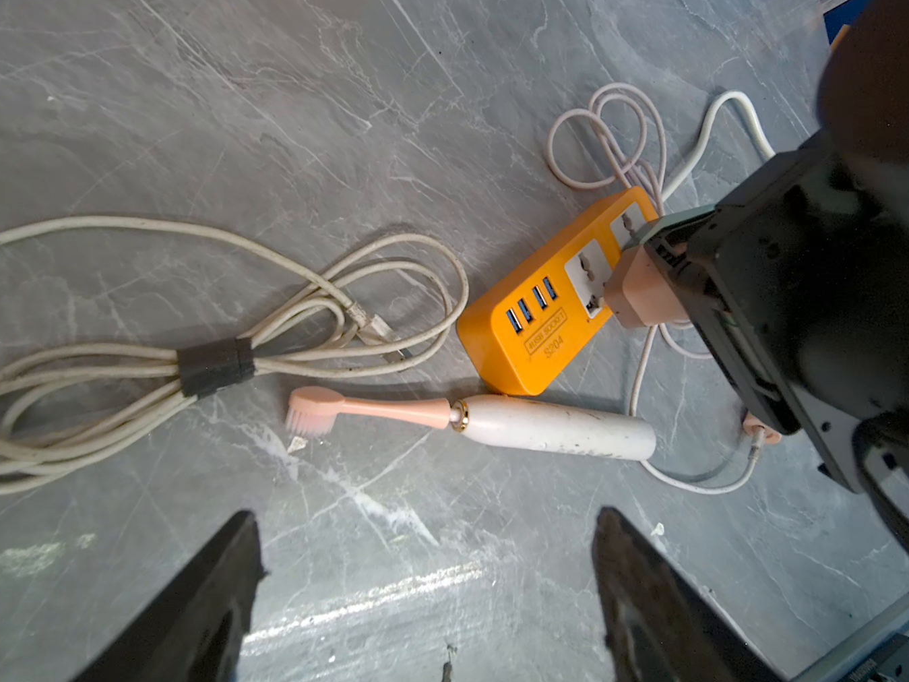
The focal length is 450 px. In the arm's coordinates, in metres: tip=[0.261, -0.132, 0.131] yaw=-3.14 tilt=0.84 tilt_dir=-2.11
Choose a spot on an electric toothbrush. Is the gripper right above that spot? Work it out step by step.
Electric toothbrush: pixel (560, 433)
Where the gripper would land: (292, 459)
Error right in the image ≈ 0.137 m
Error up in the image ≈ 0.005 m
Image right, in the arm's axes = (cos(yaw), sin(yaw)) = (cos(-3.14), sin(-3.14)) = (-1.000, -0.002)
Image up, in the arm's axes = (-sin(yaw), cos(yaw)) = (0.002, -1.000)
Move = error right × image right + error up × image up = 0.137 × (-1.000, -0.002) + 0.005 × (0.002, -1.000) = (-0.137, -0.005) m
New position = tip + move = (0.261, -0.132) + (-0.137, -0.005) = (0.124, -0.137) m
Distance to move = √((-0.137)² + (-0.005)²) = 0.137 m
Lined up (within 0.02 m)? 0.137 ≥ 0.02, so no
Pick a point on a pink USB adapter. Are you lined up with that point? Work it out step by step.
Pink USB adapter: pixel (636, 293)
Where the gripper would land: (292, 459)
Error right in the image ≈ 0.158 m
Error up in the image ≈ 0.073 m
Image right, in the arm's axes = (cos(yaw), sin(yaw)) = (cos(-3.14), sin(-3.14)) = (-1.000, -0.002)
Image up, in the arm's axes = (-sin(yaw), cos(yaw)) = (0.002, -1.000)
Move = error right × image right + error up × image up = 0.158 × (-1.000, -0.002) + 0.073 × (0.002, -1.000) = (-0.158, -0.073) m
New position = tip + move = (0.261, -0.132) + (-0.158, -0.073) = (0.103, -0.205) m
Distance to move = √((-0.158)² + (-0.073)²) = 0.174 m
Lined up (within 0.02 m)? 0.174 ≥ 0.02, so no
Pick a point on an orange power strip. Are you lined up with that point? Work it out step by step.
Orange power strip: pixel (538, 329)
Where the gripper would land: (292, 459)
Error right in the image ≈ 0.118 m
Error up in the image ≈ 0.056 m
Image right, in the arm's axes = (cos(yaw), sin(yaw)) = (cos(-3.14), sin(-3.14)) = (-1.000, -0.002)
Image up, in the arm's axes = (-sin(yaw), cos(yaw)) = (0.002, -1.000)
Move = error right × image right + error up × image up = 0.118 × (-1.000, -0.002) + 0.056 × (0.002, -1.000) = (-0.118, -0.056) m
New position = tip + move = (0.261, -0.132) + (-0.118, -0.056) = (0.143, -0.188) m
Distance to move = √((-0.118)² + (-0.056)²) = 0.131 m
Lined up (within 0.02 m)? 0.131 ≥ 0.02, so no
